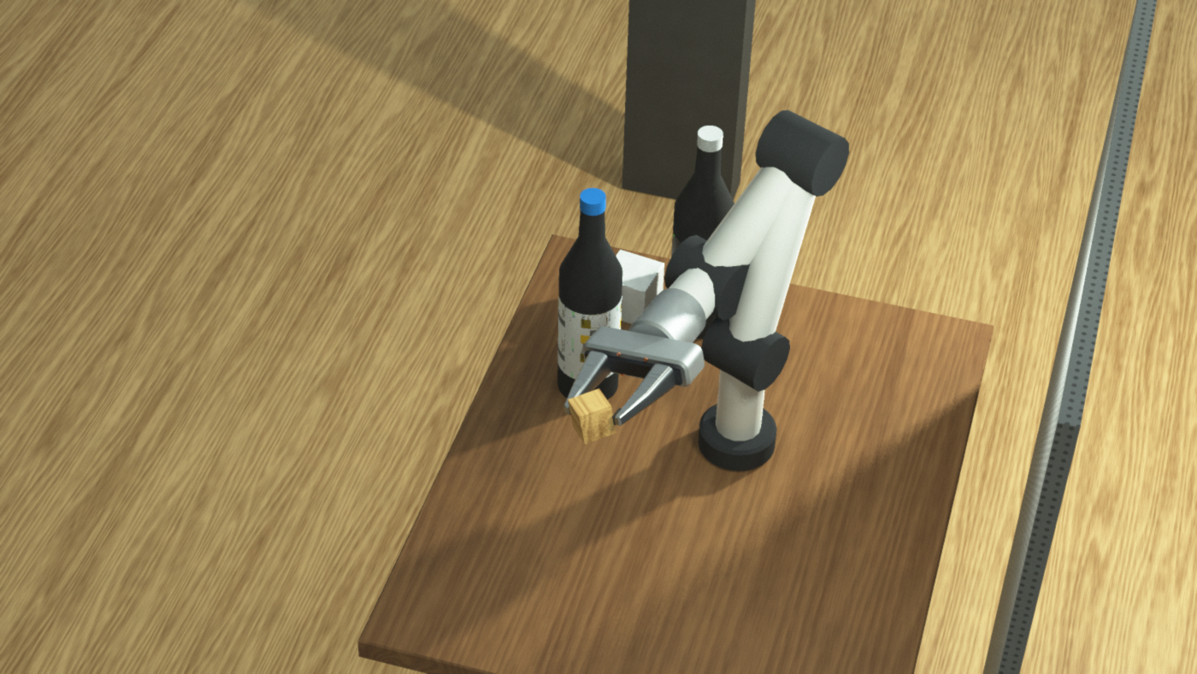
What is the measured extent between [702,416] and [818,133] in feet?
1.384

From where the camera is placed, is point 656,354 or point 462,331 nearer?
point 656,354

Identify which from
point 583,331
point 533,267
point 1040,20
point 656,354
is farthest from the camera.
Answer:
point 1040,20

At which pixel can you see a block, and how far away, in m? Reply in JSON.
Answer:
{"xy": [592, 416], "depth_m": 2.273}

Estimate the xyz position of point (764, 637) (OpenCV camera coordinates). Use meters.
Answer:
(0.185, 0.335, 2.416)

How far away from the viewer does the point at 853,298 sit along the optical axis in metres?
2.835

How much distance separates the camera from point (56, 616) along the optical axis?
11.459ft

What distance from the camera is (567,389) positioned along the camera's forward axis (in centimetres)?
267.6

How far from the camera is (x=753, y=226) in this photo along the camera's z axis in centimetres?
241.9

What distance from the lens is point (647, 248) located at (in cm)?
419.2

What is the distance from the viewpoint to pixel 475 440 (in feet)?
8.628

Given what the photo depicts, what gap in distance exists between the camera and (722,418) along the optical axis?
2579 millimetres

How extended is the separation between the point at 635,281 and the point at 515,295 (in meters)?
1.344

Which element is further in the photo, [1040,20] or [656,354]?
[1040,20]

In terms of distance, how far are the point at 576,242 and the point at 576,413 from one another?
0.333 m

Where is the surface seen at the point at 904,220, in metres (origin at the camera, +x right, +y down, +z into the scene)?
(0.602, -0.230, 4.272)

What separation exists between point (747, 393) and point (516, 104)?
6.847 feet

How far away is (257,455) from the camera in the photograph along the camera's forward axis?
148.21 inches
